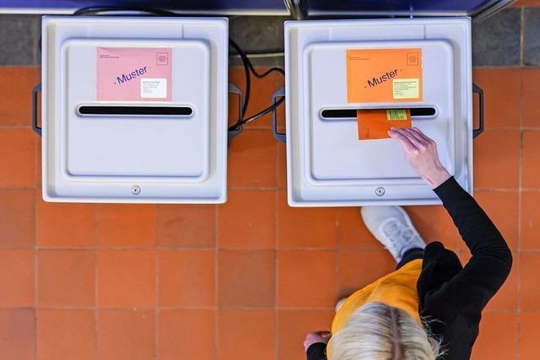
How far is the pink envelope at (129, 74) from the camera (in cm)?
331.2
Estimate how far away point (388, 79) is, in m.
3.298
